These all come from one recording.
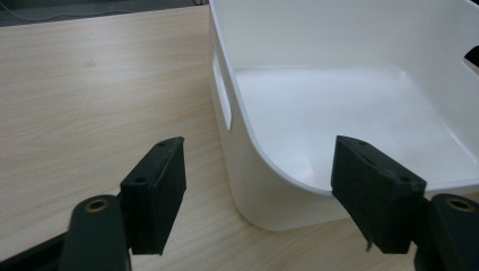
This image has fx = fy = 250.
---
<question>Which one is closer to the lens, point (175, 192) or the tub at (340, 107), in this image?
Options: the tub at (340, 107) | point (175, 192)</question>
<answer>point (175, 192)</answer>
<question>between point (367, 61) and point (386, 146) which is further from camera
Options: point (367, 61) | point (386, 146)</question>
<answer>point (367, 61)</answer>
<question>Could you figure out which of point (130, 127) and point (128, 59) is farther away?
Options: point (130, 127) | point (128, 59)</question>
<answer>point (128, 59)</answer>
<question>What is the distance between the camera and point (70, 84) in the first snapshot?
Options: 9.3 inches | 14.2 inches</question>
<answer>9.3 inches</answer>
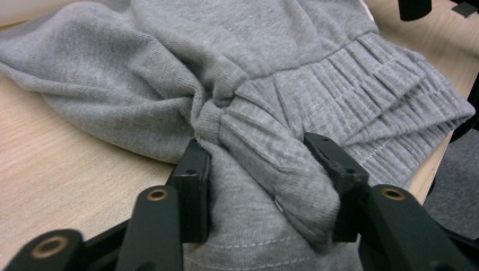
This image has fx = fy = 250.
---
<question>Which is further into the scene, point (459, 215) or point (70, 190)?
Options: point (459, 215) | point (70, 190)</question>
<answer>point (459, 215)</answer>
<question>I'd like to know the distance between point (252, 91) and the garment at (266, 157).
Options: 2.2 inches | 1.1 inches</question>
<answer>1.1 inches</answer>
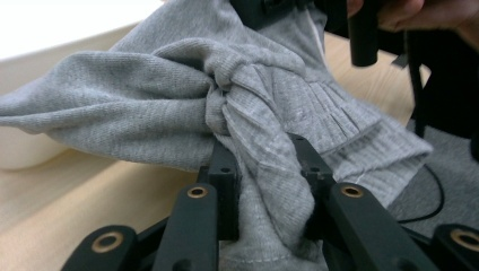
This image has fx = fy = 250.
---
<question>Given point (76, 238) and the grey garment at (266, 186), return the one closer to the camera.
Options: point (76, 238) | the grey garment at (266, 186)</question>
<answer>the grey garment at (266, 186)</answer>
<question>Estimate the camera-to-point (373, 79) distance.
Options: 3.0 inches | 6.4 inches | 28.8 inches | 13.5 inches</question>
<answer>13.5 inches</answer>
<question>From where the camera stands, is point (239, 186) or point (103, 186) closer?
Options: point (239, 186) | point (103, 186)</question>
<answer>point (239, 186)</answer>
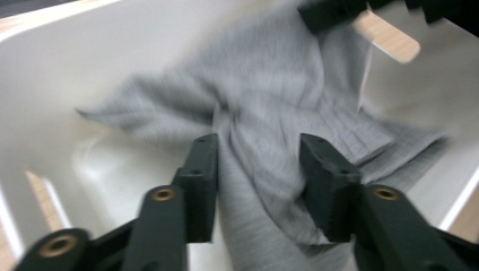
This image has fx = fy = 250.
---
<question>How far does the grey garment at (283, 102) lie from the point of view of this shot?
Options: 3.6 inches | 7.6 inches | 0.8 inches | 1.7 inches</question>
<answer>7.6 inches</answer>
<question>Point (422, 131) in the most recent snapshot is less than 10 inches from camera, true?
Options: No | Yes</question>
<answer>Yes</answer>
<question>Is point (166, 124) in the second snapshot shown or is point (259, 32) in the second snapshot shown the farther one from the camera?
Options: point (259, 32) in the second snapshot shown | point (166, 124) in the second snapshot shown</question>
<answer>point (259, 32) in the second snapshot shown</answer>
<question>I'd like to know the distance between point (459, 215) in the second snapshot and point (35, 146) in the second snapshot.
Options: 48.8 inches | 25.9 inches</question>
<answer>48.8 inches</answer>
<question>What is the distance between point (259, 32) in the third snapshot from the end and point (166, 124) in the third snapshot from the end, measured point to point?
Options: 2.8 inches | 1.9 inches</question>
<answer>2.8 inches</answer>
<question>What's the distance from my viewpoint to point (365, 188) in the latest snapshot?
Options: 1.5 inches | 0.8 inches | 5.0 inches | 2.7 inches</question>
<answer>2.7 inches</answer>
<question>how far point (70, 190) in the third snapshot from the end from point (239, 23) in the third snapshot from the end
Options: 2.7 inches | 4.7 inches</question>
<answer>4.7 inches</answer>
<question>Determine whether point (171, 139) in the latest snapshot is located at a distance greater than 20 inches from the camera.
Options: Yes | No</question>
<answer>No</answer>
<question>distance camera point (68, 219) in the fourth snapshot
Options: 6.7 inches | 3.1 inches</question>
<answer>6.7 inches</answer>
